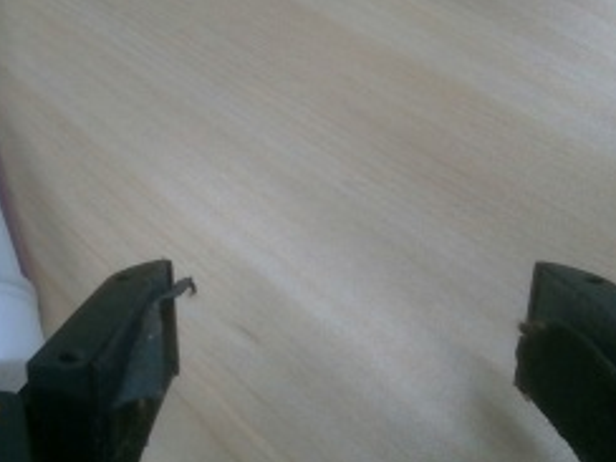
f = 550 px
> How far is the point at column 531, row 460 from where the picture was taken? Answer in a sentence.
Relative to the camera, the point at column 531, row 460 sits at a depth of 11.1 centimeters.
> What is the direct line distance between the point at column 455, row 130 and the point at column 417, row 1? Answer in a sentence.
The segment joining the point at column 455, row 130 and the point at column 417, row 1 has a length of 5.5 centimeters.
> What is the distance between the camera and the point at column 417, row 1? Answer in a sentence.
From where the picture was taken, the point at column 417, row 1 is about 18.4 centimeters away.
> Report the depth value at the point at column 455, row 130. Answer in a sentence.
In camera coordinates, the point at column 455, row 130 has a depth of 15.6 centimeters.
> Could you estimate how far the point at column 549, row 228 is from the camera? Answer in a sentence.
The point at column 549, row 228 has a depth from the camera of 13.8 centimeters.
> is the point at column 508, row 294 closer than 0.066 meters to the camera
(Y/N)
N
